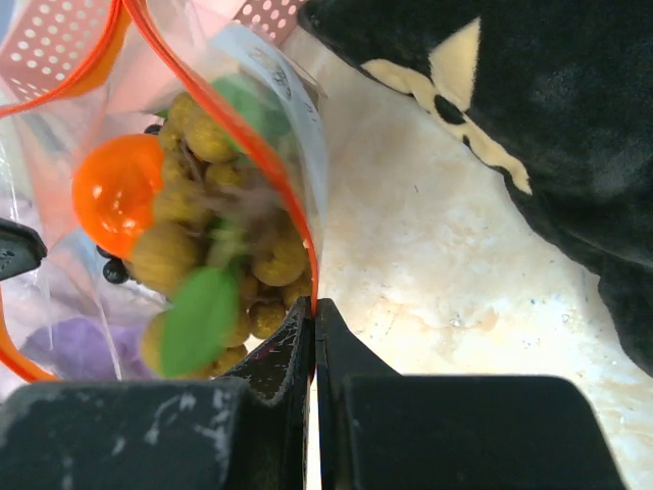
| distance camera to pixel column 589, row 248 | 255mm |
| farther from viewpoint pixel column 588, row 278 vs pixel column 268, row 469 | pixel column 588, row 278 |
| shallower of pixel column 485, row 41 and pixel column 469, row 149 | pixel column 485, row 41 |
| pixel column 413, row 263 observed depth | 352mm |
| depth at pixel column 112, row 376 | 412mm |
